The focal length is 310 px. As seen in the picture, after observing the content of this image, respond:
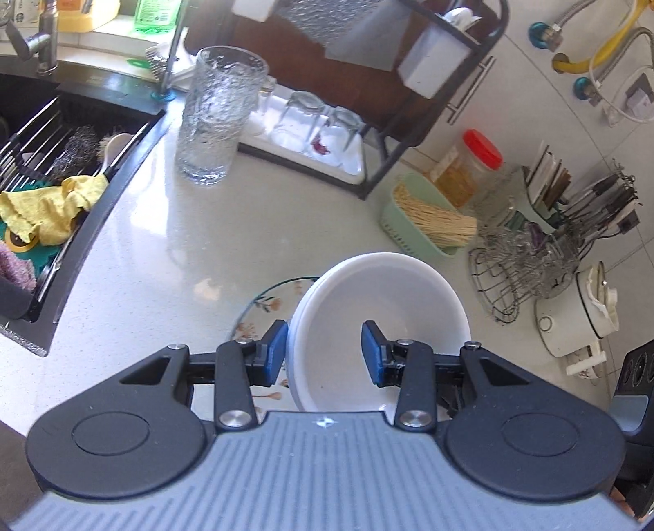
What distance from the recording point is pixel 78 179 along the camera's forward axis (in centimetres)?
28.6

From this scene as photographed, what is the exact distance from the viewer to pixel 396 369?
0.333ft

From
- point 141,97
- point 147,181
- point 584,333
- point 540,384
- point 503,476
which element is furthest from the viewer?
point 584,333

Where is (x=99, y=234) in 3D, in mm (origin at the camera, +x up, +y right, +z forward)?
(23, -239, 258)

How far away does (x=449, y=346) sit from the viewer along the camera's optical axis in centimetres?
18.4

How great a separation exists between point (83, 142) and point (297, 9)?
14.72 inches

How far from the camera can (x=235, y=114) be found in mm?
287

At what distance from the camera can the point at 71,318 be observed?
0.205 meters

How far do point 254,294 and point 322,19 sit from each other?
0.318 meters

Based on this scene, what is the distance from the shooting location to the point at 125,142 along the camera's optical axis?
37.0 centimetres

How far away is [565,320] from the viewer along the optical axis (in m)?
0.504

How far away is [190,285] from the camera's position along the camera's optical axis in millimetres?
285

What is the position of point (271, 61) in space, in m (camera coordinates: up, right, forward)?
(0.282, -0.080, 0.372)

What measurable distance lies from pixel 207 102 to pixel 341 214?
24.6 centimetres

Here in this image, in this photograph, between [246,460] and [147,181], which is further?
[147,181]

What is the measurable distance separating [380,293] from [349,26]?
296mm

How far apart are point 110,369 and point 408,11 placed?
0.465 m

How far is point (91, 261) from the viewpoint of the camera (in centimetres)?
24.1

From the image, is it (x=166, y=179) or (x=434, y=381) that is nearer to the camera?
(x=434, y=381)

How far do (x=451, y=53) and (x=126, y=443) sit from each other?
0.413 metres

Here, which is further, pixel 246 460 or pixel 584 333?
pixel 584 333

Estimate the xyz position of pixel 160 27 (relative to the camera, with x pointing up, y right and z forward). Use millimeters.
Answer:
(452, -327, 408)

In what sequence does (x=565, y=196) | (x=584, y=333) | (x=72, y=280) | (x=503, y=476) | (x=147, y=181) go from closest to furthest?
1. (x=503, y=476)
2. (x=72, y=280)
3. (x=147, y=181)
4. (x=584, y=333)
5. (x=565, y=196)
